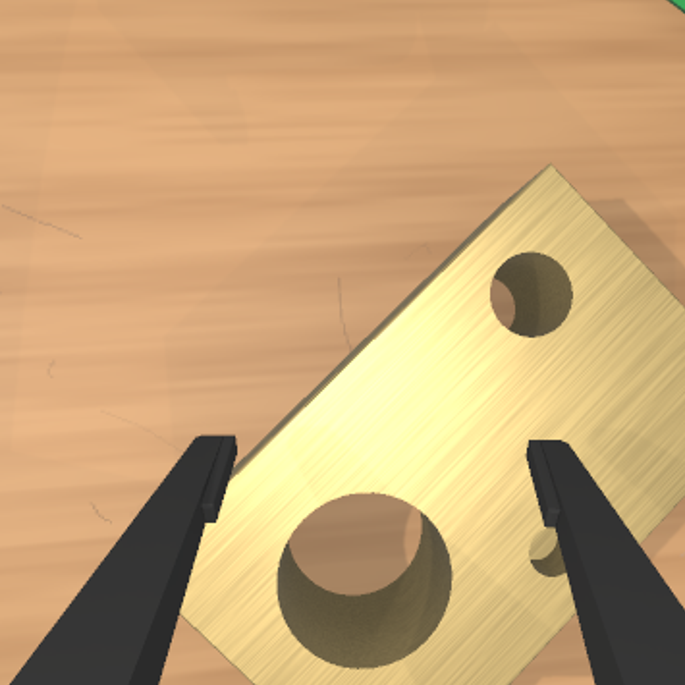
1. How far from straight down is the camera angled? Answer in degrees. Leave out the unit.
2
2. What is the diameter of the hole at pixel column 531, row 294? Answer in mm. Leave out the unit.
19
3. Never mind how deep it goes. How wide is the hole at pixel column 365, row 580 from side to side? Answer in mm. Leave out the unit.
38
